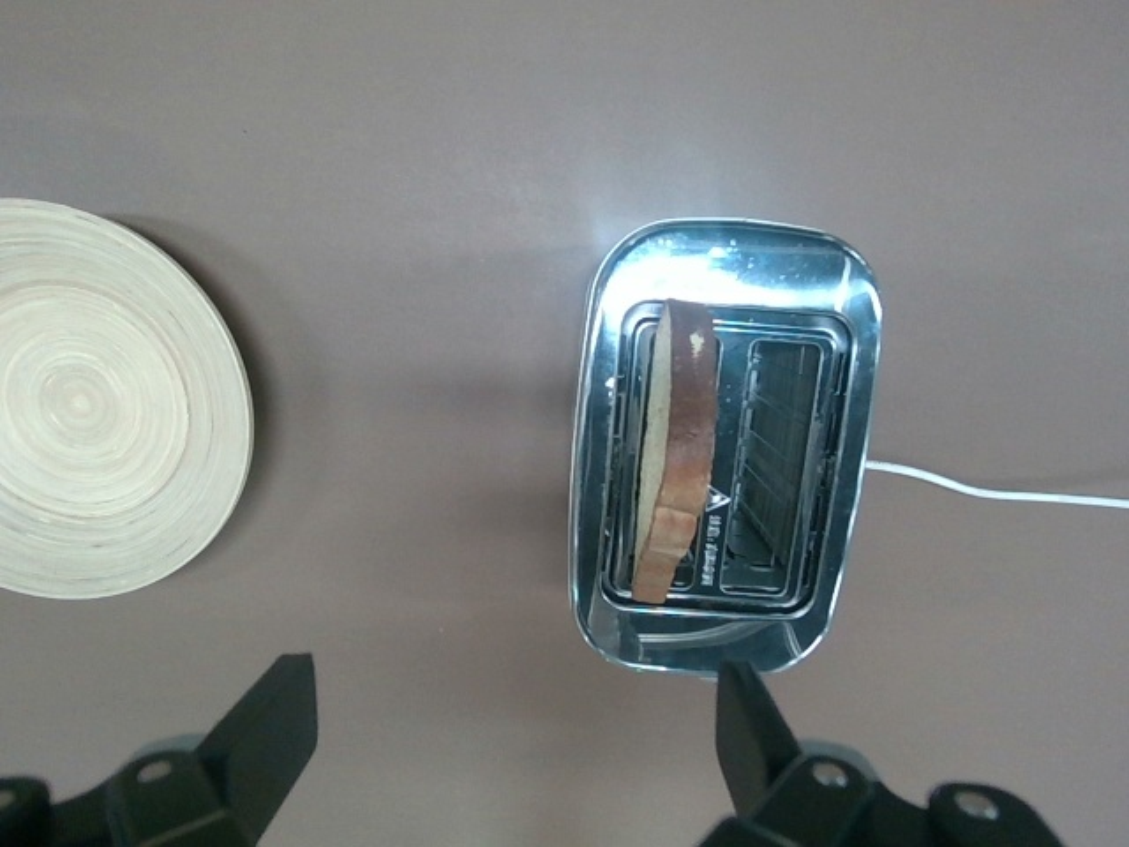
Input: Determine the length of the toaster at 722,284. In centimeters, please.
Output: 25 cm
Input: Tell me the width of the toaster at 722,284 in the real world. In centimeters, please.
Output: 16 cm
